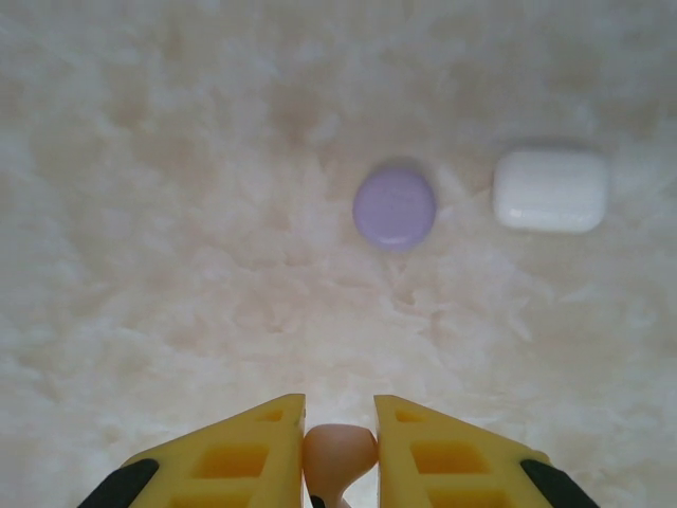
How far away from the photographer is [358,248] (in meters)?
0.27

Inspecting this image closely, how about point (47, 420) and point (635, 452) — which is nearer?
point (635, 452)

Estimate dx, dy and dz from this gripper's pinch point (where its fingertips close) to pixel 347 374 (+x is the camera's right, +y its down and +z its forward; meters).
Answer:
(0.005, 0.037, 0.166)

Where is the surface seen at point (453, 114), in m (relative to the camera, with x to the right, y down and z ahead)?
(0.072, -0.090, 0.259)

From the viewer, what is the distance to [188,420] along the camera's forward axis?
27.9 centimetres

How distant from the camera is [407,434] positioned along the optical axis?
7.1 cm

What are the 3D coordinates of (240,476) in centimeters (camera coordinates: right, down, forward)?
(-1.7, 3.8, 7.2)

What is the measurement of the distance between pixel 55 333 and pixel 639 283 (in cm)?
39.0

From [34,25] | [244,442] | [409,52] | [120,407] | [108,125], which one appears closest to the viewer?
[244,442]

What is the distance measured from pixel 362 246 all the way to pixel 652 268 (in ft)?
0.54

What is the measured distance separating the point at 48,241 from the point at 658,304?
411mm

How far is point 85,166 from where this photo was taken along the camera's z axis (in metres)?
0.32

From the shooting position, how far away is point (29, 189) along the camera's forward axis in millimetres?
325

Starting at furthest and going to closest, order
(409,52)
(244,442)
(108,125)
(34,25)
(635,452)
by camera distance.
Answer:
(34,25) > (108,125) > (409,52) > (635,452) > (244,442)

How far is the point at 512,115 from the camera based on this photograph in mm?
252

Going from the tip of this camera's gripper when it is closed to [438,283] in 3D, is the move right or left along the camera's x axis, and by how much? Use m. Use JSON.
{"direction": "right", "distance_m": 0.060}

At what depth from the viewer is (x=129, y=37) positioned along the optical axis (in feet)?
1.04

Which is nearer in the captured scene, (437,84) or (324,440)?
(324,440)

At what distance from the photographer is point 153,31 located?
31.3 cm

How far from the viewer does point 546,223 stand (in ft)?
0.75

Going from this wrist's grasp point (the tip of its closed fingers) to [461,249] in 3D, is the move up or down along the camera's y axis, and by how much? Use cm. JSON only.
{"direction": "up", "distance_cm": 4.1}

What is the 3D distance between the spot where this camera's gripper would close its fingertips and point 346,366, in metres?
0.17

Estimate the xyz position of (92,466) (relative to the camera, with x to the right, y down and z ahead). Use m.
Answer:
(-0.174, 0.147, 0.291)

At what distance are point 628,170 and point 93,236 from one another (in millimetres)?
358

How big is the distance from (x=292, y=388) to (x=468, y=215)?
15.4cm

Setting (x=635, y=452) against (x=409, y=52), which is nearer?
(x=635, y=452)

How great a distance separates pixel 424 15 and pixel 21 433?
16.23 inches
